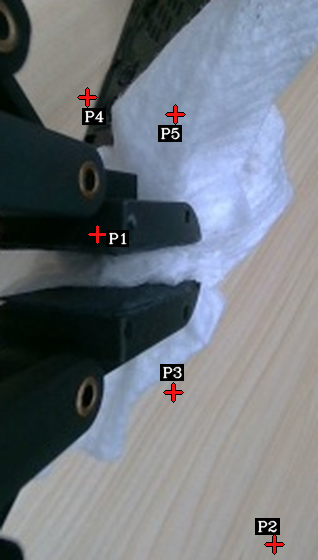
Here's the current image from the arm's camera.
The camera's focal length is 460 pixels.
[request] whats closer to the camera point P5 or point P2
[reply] point P5
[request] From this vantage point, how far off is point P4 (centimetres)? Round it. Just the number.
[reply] 18
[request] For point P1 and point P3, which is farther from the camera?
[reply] point P3
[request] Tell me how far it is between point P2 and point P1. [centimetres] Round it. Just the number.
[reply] 28
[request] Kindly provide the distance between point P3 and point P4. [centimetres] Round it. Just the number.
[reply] 14
